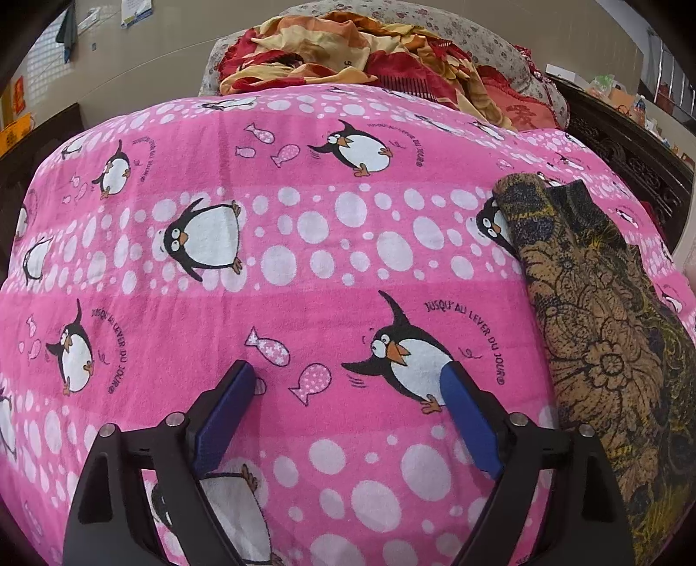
In this picture, how far from the camera is the pink penguin-print cotton bedsheet at pixel (305,244)?
A: 139 mm
B: 413 mm
C: 239 mm
A
Which is nearer to the camera, would you say: pixel (260,396) or pixel (273,229)?
A: pixel (260,396)
B: pixel (273,229)
A
For this image, determine the depth of pixel (448,238).
A: 290 mm
B: 144 mm
C: 71 mm
B
Distance to pixel (446,233) exceeds distance to pixel (404,470) by how much?
A: 29 mm
B: 54 mm
B
camera to pixel (429,174) distance pls
A: 157 mm
B: 248 mm
A
How far from the camera would you say pixel (352,518) is?
A: 77 mm
B: 51 mm
C: 22 mm
D: 34 mm
A
Between pixel (448,238) and the pink penguin-print cotton bedsheet at pixel (305,244), what's the distance?
A: 81 mm
B: 118 mm
A
